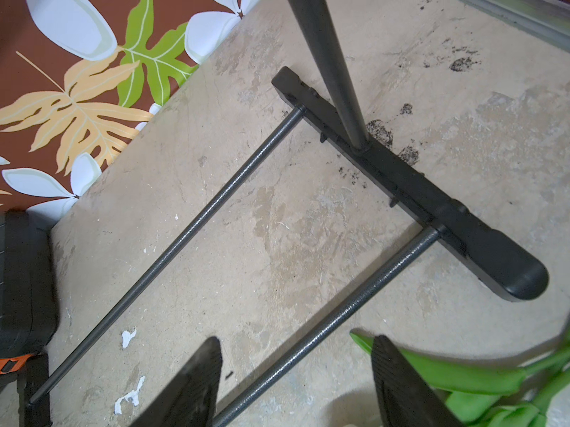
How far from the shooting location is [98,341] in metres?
0.362

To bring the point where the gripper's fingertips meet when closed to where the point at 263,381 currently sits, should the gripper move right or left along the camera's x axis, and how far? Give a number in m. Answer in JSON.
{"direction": "left", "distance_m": 0.023}

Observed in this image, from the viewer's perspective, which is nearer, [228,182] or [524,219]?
[524,219]

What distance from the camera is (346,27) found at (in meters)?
0.299

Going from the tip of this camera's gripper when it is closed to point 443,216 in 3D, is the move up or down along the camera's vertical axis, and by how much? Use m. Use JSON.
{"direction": "up", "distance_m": 0.049}

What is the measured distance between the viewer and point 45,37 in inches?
14.18

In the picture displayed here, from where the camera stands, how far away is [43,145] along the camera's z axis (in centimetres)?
45.6

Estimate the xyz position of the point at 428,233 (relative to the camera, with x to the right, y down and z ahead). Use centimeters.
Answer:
(10.9, 1.4, 17.8)

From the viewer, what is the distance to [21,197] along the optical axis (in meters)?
0.504

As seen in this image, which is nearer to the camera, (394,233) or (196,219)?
(394,233)

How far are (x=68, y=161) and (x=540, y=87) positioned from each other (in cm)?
70.7

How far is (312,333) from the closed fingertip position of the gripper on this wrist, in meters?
0.118

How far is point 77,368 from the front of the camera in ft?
1.206

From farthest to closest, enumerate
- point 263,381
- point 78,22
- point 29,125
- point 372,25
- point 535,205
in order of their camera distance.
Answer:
point 29,125
point 78,22
point 372,25
point 263,381
point 535,205

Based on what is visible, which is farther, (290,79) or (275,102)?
(275,102)

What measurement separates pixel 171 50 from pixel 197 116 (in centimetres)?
14.5

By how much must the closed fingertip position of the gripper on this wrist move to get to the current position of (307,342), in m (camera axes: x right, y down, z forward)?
(0.015, 0.051, 0.107)

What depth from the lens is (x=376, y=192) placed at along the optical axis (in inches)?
8.93

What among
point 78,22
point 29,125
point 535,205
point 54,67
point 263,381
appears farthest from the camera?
point 29,125

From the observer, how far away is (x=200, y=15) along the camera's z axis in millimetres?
419

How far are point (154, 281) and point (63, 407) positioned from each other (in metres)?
0.223

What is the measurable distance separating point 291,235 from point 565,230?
21.2 centimetres

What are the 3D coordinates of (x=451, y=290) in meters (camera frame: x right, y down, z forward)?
(0.128, 0.055, 0.180)

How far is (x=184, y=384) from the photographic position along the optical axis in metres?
0.071

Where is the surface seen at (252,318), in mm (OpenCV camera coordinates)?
(-33, 102, 254)

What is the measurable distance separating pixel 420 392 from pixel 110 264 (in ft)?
1.516
